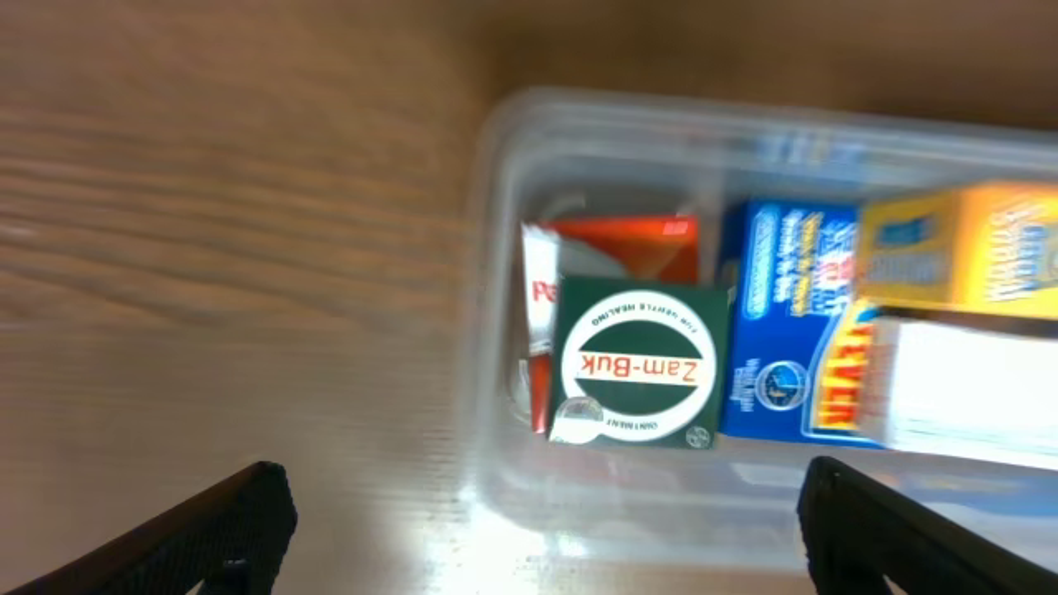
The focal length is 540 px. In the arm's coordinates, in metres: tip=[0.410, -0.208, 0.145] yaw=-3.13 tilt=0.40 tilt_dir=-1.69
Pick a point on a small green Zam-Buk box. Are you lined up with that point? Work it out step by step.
Small green Zam-Buk box: pixel (640, 331)
Spot straight below the gripper: (511, 348)
Gap right in the image: about 0.048 m
Gap up in the image: about 0.014 m
Image right, in the arm's axes = (cos(yaw), sin(yaw)) = (cos(-3.13), sin(-3.13)) = (-1.000, -0.012)
Image up, in the arm's axes = (-sin(yaw), cos(yaw)) = (0.012, -1.000)
Move = gap right * image right + gap up * image up = 0.048 * (-1.000, -0.012) + 0.014 * (0.012, -1.000) = (-0.048, -0.015) m
Target = tip + move = (0.410, -0.208) + (-0.048, -0.015) = (0.362, -0.223) m
Length of the move = sqrt((-0.048)^2 + (-0.015)^2) = 0.050 m
Lined up (within 0.02 m)? 0.050 >= 0.02, so no
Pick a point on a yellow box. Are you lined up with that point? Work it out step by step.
Yellow box: pixel (956, 255)
Spot straight below the gripper: (511, 348)
Gap right in the image: about 0.152 m
Gap up in the image: about 0.044 m
Image right, in the arm's axes = (cos(yaw), sin(yaw)) = (cos(-3.13), sin(-3.13)) = (-1.000, -0.012)
Image up, in the arm's axes = (-sin(yaw), cos(yaw)) = (0.012, -1.000)
Move = gap right * image right + gap up * image up = 0.152 * (-1.000, -0.012) + 0.044 * (0.012, -1.000) = (-0.151, -0.046) m
Target = tip + move = (0.410, -0.208) + (-0.151, -0.046) = (0.259, -0.254) m
Length of the move = sqrt((-0.151)^2 + (-0.046)^2) = 0.158 m
Lined up (within 0.02 m)? 0.158 >= 0.02, so no
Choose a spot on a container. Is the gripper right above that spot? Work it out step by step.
Container: pixel (589, 154)
Spot straight below the gripper: (511, 348)
Gap right in the image: about 0.037 m
Gap up in the image: about 0.093 m
Image right, in the arm's axes = (cos(yaw), sin(yaw)) = (cos(-3.13), sin(-3.13)) = (-1.000, -0.012)
Image up, in the arm's axes = (-sin(yaw), cos(yaw)) = (0.012, -1.000)
Move = gap right * image right + gap up * image up = 0.037 * (-1.000, -0.012) + 0.093 * (0.012, -1.000) = (-0.036, -0.093) m
Target = tip + move = (0.410, -0.208) + (-0.036, -0.093) = (0.374, -0.301) m
Length of the move = sqrt((-0.036)^2 + (-0.093)^2) = 0.100 m
Lined up (within 0.02 m)? 0.100 >= 0.02, so no
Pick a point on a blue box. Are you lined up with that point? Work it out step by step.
Blue box: pixel (802, 329)
Spot straight below the gripper: (511, 348)
Gap right in the image: about 0.127 m
Gap up in the image: about 0.013 m
Image right, in the arm's axes = (cos(yaw), sin(yaw)) = (cos(-3.13), sin(-3.13)) = (-1.000, -0.012)
Image up, in the arm's axes = (-sin(yaw), cos(yaw)) = (0.012, -1.000)
Move = gap right * image right + gap up * image up = 0.127 * (-1.000, -0.012) + 0.013 * (0.012, -1.000) = (-0.127, -0.015) m
Target = tip + move = (0.410, -0.208) + (-0.127, -0.015) = (0.283, -0.223) m
Length of the move = sqrt((-0.127)^2 + (-0.015)^2) = 0.128 m
Lined up (within 0.02 m)? 0.128 >= 0.02, so no
